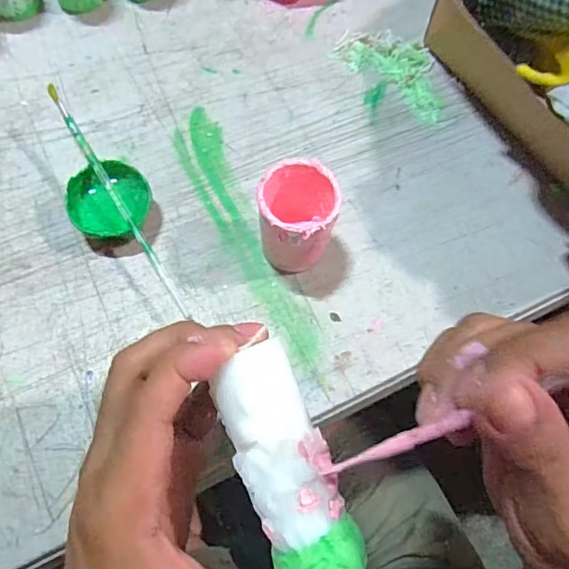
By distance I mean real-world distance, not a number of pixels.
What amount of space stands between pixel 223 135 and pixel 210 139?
1.1cm

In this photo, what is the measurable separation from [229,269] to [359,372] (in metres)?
0.11

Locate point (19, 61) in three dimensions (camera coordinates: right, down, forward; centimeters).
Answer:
(-21.8, -18.4, 41.9)

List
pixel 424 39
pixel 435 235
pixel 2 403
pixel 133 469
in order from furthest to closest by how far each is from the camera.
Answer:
pixel 424 39
pixel 435 235
pixel 2 403
pixel 133 469

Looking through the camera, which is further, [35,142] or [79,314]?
[35,142]

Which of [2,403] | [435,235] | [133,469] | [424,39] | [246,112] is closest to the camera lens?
[133,469]

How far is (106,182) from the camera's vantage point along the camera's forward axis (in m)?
0.34

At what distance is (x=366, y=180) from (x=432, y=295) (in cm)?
10.3

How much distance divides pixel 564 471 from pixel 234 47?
1.325ft

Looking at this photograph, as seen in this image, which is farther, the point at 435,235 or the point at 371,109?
the point at 371,109

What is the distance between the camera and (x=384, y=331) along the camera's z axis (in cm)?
33.2

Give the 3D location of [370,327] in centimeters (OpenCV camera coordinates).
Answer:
(5.7, 2.8, 33.3)

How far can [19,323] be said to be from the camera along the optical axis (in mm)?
322

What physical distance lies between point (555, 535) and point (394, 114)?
13.02 inches

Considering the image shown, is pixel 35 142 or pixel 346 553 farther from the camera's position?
pixel 35 142

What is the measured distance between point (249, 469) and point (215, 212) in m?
0.20

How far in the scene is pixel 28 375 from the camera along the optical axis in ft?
1.01

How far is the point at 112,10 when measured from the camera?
0.45 meters

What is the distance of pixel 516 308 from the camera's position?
13.75 inches

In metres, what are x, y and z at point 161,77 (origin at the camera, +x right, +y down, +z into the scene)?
(-0.101, -0.171, 0.416)

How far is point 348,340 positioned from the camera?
1.082 feet

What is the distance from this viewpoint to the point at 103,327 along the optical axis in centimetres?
32.4

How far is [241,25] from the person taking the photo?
0.45 m
